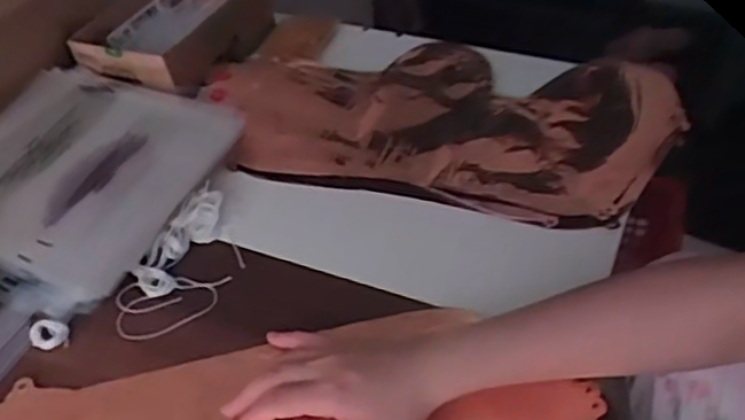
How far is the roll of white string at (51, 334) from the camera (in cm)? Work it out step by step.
Endpoints: (28, 334), (69, 334)
Physical size ≈ 3.1 cm
Size in the image = 69 − 28 = 41 px
Focal length ≈ 740 px
Distance = focal length × physical size / size in the image = 740 × 3.1 / 41 = 56.0 cm
